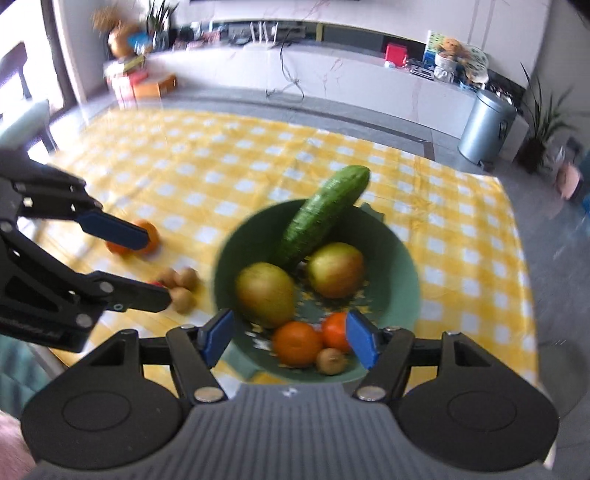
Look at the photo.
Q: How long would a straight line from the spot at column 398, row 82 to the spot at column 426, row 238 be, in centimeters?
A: ~138.3 cm
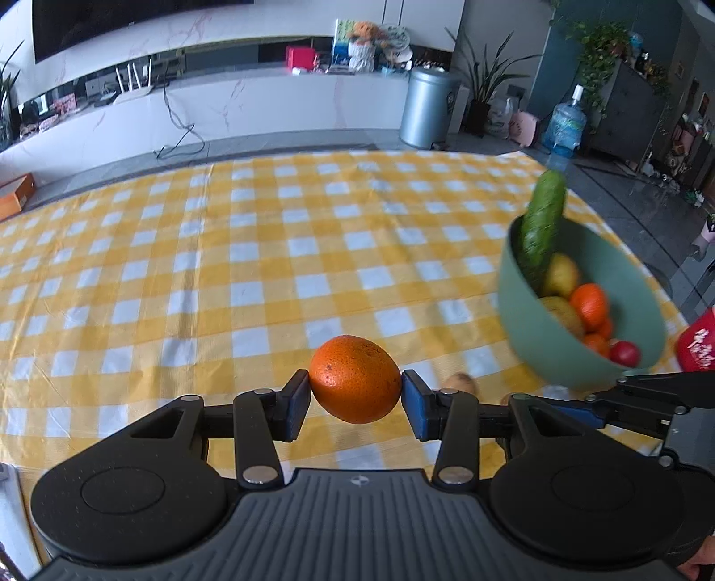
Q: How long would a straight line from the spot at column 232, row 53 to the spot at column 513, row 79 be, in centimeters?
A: ~186.7 cm
